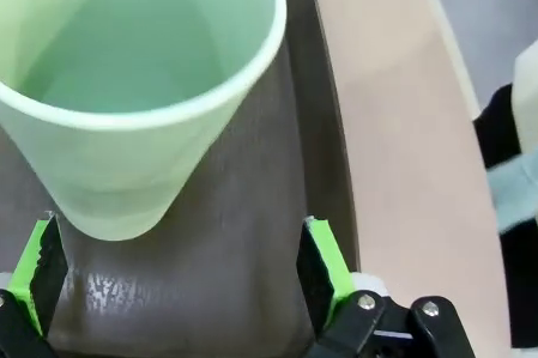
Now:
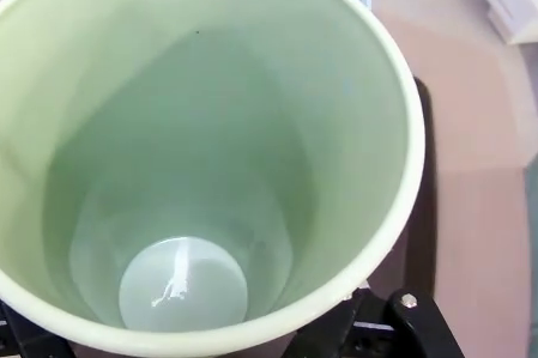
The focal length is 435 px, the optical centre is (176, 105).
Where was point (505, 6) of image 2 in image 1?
out of view
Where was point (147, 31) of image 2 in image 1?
out of view
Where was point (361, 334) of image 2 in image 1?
on the gripper
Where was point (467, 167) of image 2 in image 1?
out of view
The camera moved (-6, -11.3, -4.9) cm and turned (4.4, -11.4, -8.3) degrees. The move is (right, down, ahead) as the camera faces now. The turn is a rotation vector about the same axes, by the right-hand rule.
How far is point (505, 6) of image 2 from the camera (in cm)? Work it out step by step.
In image 1: out of view, so can't triangulate
Depth ≈ 163.1 cm
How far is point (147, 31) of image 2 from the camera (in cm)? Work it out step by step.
In image 1: out of view, so can't triangulate
Depth ≈ 12.5 cm
